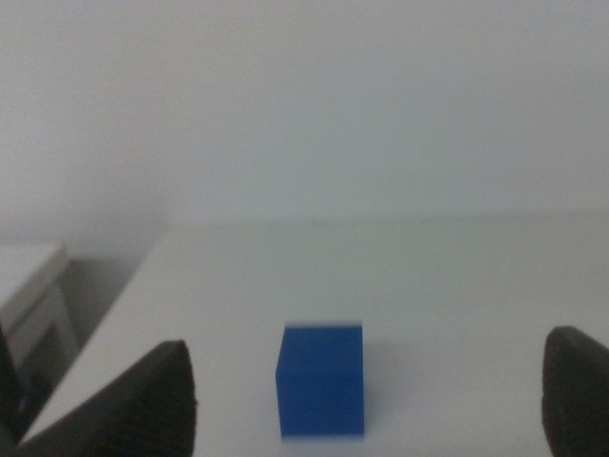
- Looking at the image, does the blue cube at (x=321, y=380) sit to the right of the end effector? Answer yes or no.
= No.
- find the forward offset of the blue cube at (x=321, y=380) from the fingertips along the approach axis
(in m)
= 0.17
